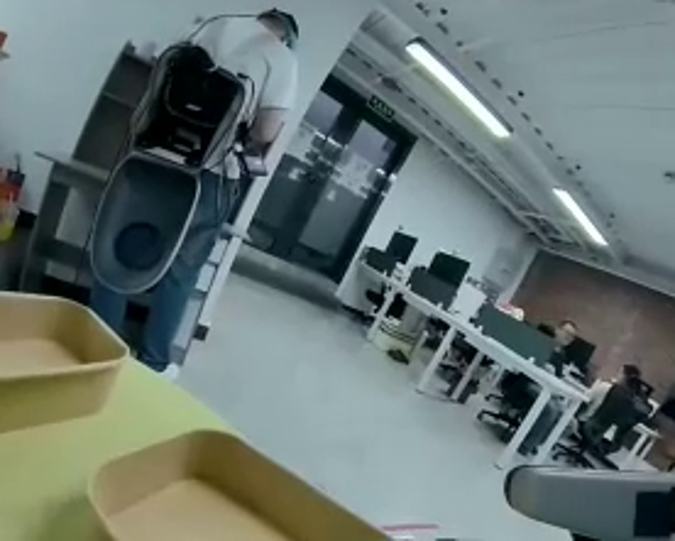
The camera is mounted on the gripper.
### What is the depth value of the spot at pixel <458, 155>?
464 centimetres

### Which has the lower depth value, the spot at pixel <644, 99> or the spot at pixel <595, 243>?
the spot at pixel <644, 99>

### Can you see whether the spot at pixel <321, 385> or the spot at pixel <282, 434> is farther from the camera?
the spot at pixel <321, 385>

